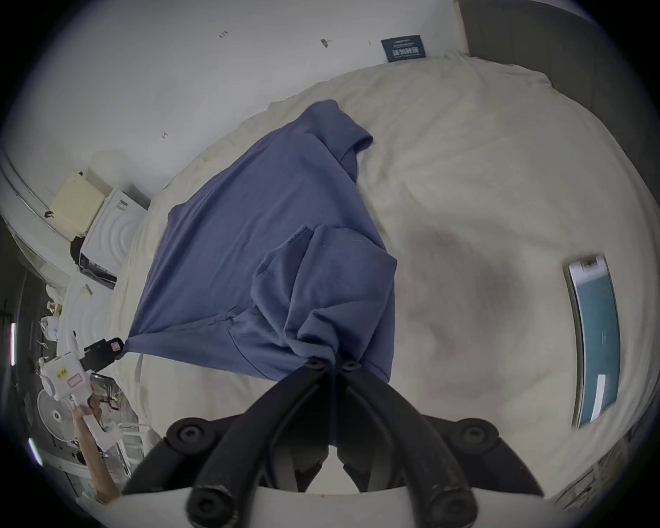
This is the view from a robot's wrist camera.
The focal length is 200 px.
Question: please estimate depth for pixel column 455, row 306
[a] 14.2 cm [b] 8.2 cm
Answer: [a] 14.2 cm

Question: How far is pixel column 257, row 239 from where the picture was taken?
[a] 12.9 cm [b] 24.7 cm
Answer: [b] 24.7 cm

Question: Relative to the camera, is pixel column 316, row 104 nearer than pixel column 170, row 161?
[a] Yes [b] No
Answer: [a] Yes

Question: Give the 3D distance separating pixel column 240, row 271 and pixel column 316, row 104.
[a] 52.9 cm [b] 85.7 cm [c] 20.1 cm [d] 32.6 cm
Answer: [d] 32.6 cm

Question: Who's closer to the camera, pixel column 240, row 271 or pixel column 344, row 415?
[a] pixel column 240, row 271 [b] pixel column 344, row 415
Answer: [b] pixel column 344, row 415

